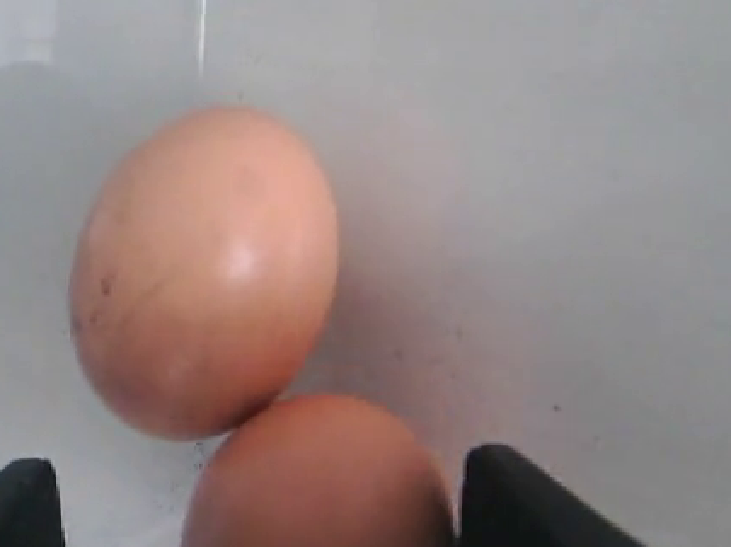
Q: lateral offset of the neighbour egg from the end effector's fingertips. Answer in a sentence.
To line the gripper up with the neighbour egg, it needs to move 0.3 inches to the left.
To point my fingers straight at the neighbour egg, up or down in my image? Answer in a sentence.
Judging by the wrist camera, the tool tip reaches alignment with the neighbour egg by moving up.
